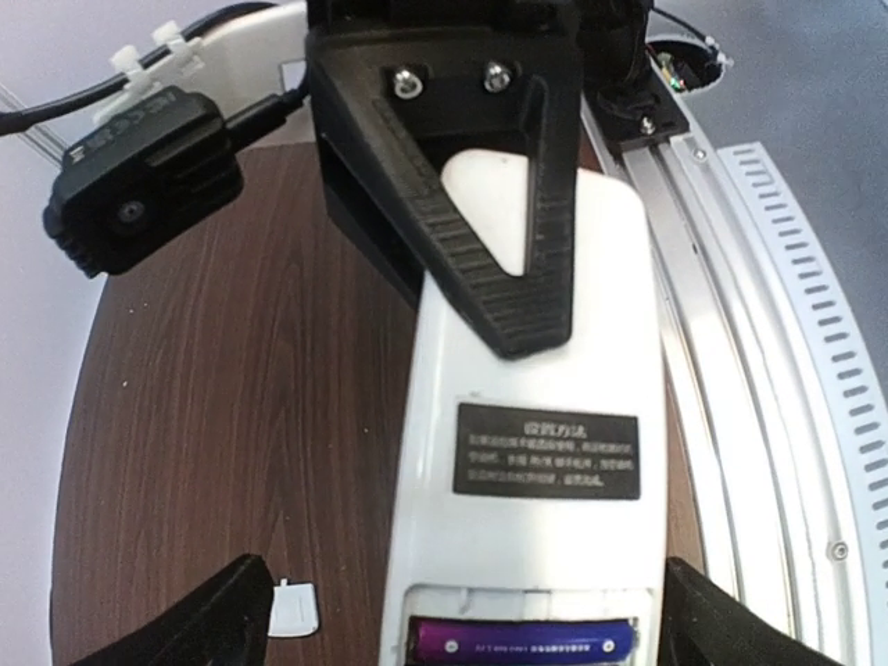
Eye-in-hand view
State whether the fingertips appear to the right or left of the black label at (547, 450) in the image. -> Left.
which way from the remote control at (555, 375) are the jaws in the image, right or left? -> Left.
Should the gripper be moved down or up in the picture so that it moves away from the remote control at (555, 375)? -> Down.
